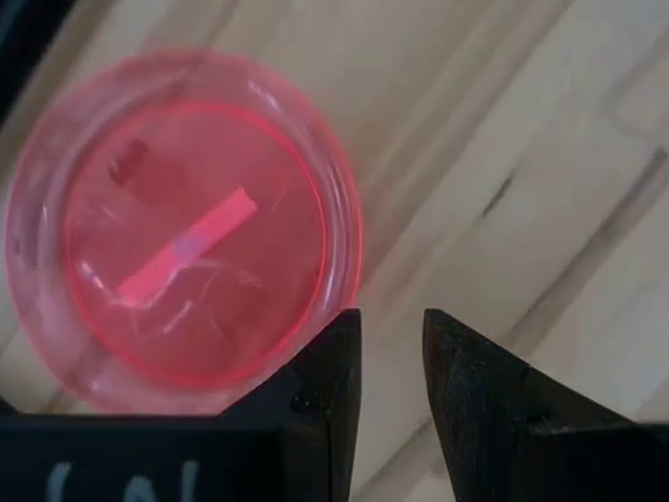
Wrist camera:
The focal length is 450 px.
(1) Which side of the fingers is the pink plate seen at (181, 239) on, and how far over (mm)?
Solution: Left by 86 mm
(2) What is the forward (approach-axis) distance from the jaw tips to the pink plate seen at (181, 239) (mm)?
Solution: 87 mm
